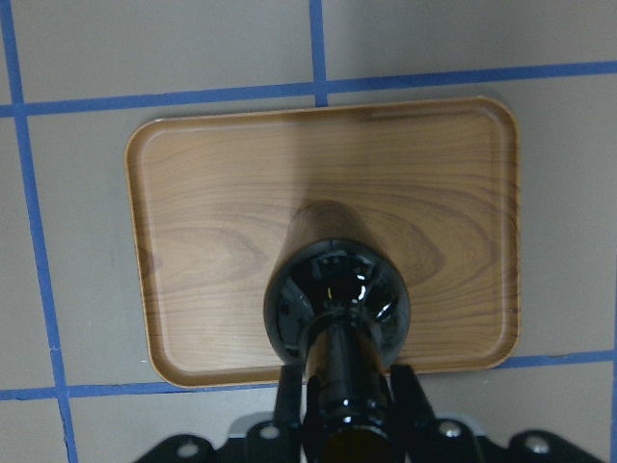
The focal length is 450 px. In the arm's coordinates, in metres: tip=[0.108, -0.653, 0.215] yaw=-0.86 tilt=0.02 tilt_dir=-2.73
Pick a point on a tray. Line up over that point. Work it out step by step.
Tray: at (425, 169)
Spot straight below the gripper: (327, 269)
Gap right in the image ≈ 0.079 m
Gap up in the image ≈ 0.081 m
Image right, in the arm's axes = (cos(yaw), sin(yaw)) = (cos(-0.86), sin(-0.86)) = (0.652, -0.758)
Image up, in the arm's axes = (-sin(yaw), cos(yaw)) = (0.758, 0.652)
Move = gap right × image right + gap up × image up = 0.079 × (0.652, -0.758) + 0.081 × (0.758, 0.652) = (0.113, -0.007) m
New position = tip + move = (0.108, -0.653) + (0.113, -0.007) = (0.221, -0.660) m
Distance to move = √(0.113² + (-0.007)²) = 0.113 m
Lined up before moving (within 0.02 m)? 0.113 ≥ 0.02, so no
